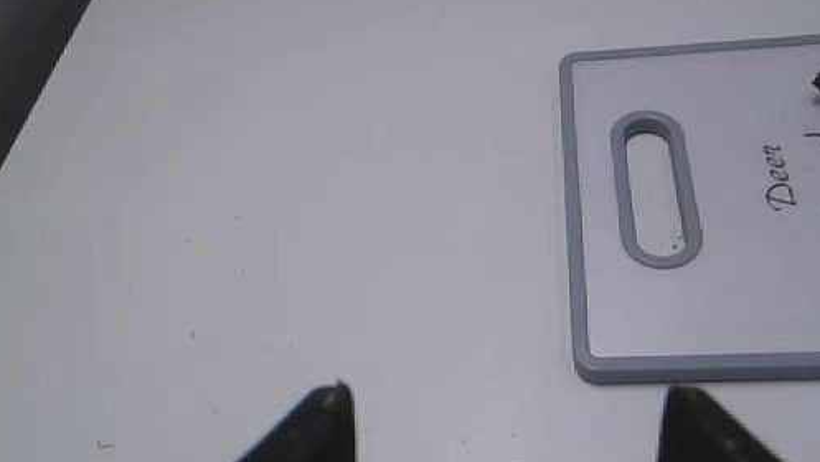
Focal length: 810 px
- fingertip-to-board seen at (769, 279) distance: 29.9 centimetres
- fingertip-to-grey slot handle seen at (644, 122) distance: 36.8 centimetres
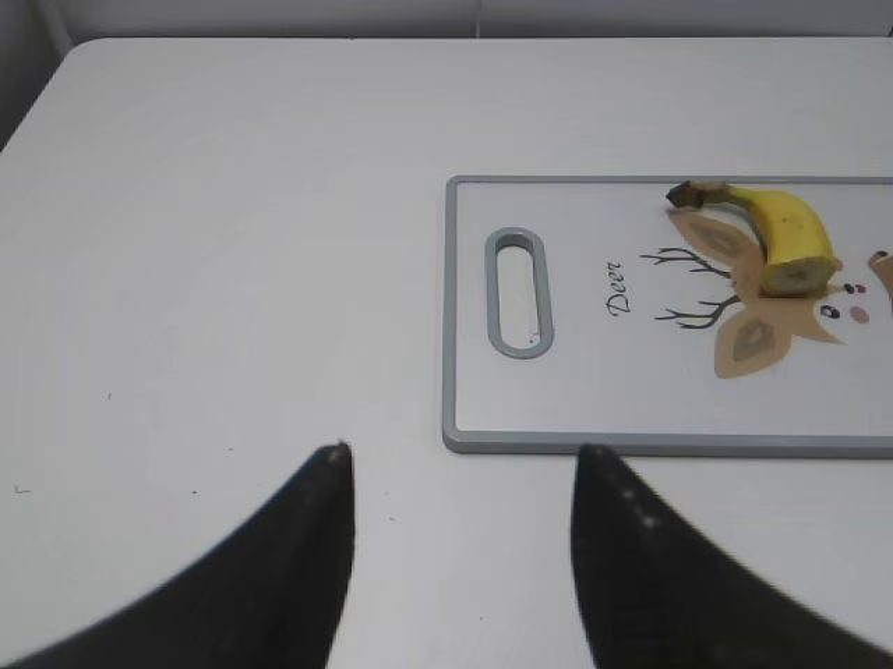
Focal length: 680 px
- fingertip-to-board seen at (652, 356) distance: 31.1 centimetres
- fingertip-to-grey slot handle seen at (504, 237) distance: 36.5 centimetres
